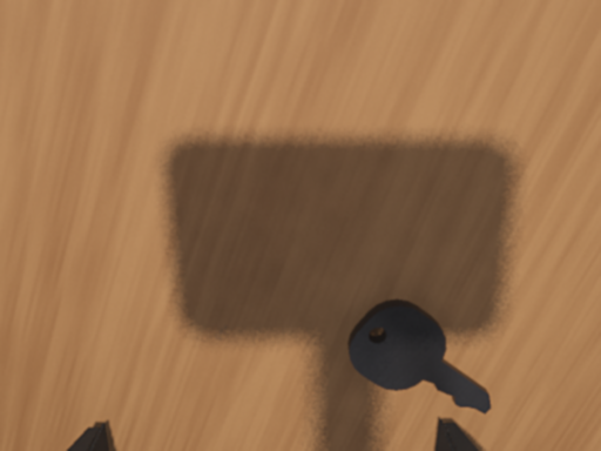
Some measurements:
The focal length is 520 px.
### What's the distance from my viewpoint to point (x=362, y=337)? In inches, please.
about 4.4 inches

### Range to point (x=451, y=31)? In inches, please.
about 3.7 inches

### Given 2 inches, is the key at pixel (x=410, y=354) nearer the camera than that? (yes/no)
no

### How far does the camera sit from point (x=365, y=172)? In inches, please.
about 4.1 inches

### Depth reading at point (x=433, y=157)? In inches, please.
about 4.0 inches

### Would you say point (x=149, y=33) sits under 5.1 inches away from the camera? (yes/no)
yes

